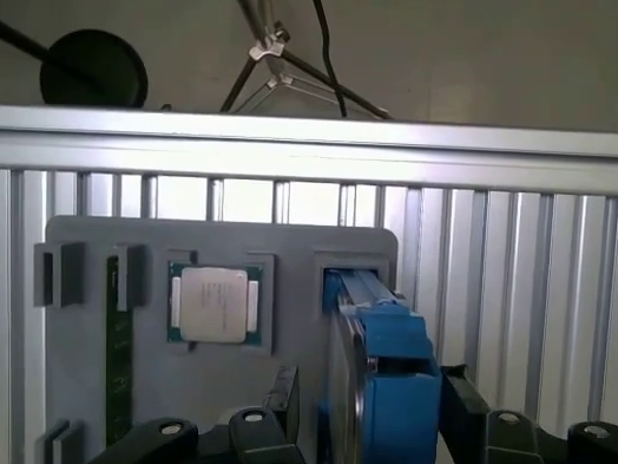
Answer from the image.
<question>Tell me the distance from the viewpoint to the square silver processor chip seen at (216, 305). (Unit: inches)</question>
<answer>Somewhere near 10 in.</answer>
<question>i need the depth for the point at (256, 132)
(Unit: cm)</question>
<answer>About 28 cm.</answer>
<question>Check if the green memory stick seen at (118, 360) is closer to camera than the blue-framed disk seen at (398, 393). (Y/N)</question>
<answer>N</answer>
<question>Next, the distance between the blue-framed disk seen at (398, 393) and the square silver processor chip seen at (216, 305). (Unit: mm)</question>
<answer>Estimated: 159 mm.</answer>
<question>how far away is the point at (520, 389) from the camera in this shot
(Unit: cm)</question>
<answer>Around 28 cm.</answer>
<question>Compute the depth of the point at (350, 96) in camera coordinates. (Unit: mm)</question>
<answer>Maybe 895 mm.</answer>
